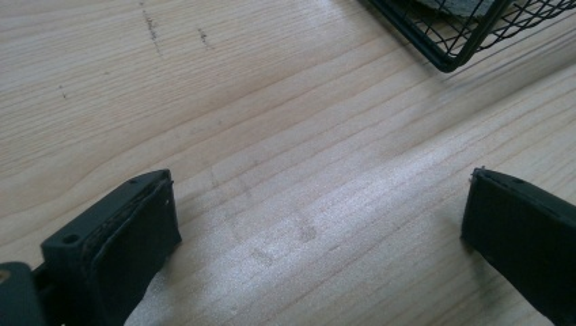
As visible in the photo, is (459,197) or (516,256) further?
(459,197)

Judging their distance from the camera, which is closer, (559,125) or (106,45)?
(559,125)

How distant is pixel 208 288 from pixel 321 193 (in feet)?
0.156

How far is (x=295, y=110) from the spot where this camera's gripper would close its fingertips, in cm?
3.0

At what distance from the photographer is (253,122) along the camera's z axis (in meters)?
0.117

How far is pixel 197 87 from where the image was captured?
125 mm

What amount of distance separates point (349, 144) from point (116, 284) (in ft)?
0.278

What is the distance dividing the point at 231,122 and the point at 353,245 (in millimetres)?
65

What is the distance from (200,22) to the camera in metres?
0.143

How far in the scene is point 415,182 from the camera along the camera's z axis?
105 mm

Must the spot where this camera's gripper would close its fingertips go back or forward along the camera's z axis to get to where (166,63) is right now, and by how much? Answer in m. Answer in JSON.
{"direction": "forward", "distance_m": 0.018}

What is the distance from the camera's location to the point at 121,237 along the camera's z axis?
6.1cm

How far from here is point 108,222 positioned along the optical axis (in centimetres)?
5.9

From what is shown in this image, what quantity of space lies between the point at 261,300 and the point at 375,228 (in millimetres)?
43

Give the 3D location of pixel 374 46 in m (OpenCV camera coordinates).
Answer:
(0.040, -0.054, 0.135)

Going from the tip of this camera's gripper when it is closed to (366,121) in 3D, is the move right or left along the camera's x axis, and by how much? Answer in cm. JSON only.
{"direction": "right", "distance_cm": 2.1}

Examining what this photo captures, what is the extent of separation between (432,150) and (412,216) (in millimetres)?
29

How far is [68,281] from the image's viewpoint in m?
0.053

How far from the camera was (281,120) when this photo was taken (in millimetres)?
118

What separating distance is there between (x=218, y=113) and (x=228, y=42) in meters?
0.040

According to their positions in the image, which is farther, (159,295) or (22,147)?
(22,147)

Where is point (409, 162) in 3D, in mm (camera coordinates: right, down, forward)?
(45, 0, 109)

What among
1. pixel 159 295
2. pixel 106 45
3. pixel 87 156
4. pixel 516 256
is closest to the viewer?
pixel 516 256

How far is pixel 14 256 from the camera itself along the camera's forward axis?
9.5cm

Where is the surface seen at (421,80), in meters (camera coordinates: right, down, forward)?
(0.057, -0.035, 0.126)

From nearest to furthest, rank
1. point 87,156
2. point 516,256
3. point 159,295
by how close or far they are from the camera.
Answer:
1. point 516,256
2. point 159,295
3. point 87,156

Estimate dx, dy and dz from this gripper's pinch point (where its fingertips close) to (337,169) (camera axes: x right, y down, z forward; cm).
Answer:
(0.8, -0.5, -0.6)
